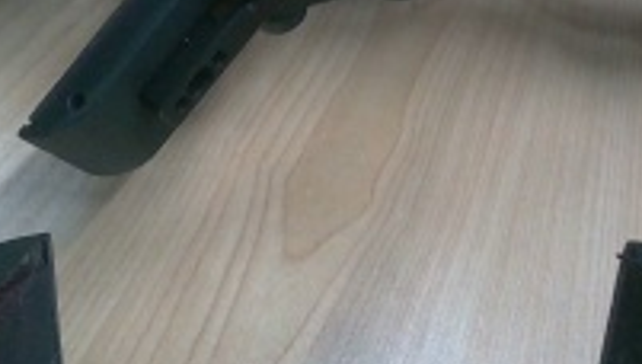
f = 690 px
Prompt: Distance from camera: which is greater, point (630, 138) or point (576, 17)?
Response: point (576, 17)

Prompt: Distance of point (573, 11) from the lens? In inches, please.
Response: about 11.7 in

Prompt: I'd like the distance from the camera to point (180, 330). In inches, please.
Response: about 5.5 in

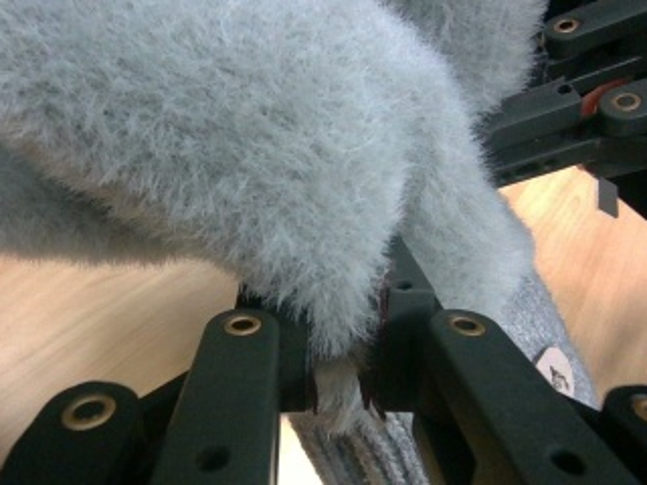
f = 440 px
Prompt: Distance from camera: which is greater, point (526, 195) or point (3, 326)?
Response: point (526, 195)

Prompt: Distance of point (451, 346) from the lens? In inches, please.
Response: about 2.6 in

Prompt: I'd like the distance from the camera to point (340, 223). In inches, please.
Response: about 3.1 in

